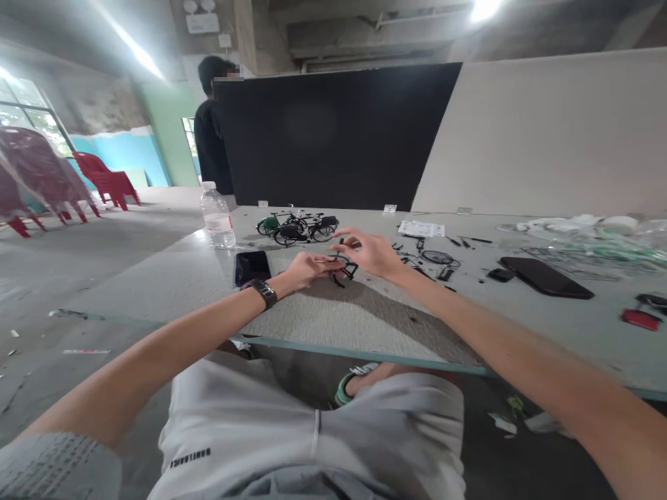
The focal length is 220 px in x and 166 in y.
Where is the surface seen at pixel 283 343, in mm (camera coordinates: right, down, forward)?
(-71, 175, 301)

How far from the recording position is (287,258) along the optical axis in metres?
0.525

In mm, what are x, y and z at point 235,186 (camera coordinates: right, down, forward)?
(-453, -390, 918)

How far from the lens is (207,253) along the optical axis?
516mm

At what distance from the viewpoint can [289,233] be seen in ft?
1.817

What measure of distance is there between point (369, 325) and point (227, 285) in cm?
27.1

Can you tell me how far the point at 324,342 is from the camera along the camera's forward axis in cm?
30.8

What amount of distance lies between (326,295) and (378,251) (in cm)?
14.0

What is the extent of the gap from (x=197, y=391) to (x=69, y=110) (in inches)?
271.80

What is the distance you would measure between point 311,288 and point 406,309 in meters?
0.165

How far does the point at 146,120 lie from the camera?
3.808m

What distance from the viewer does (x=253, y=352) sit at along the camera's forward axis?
3.129 ft

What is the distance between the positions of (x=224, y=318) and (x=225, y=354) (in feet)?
1.127

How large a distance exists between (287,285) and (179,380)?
362mm

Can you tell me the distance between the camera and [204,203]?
1.512 ft

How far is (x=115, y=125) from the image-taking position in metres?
3.853

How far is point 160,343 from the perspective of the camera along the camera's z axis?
217 mm

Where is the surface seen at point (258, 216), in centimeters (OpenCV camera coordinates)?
(-30.9, -18.1, 84.2)
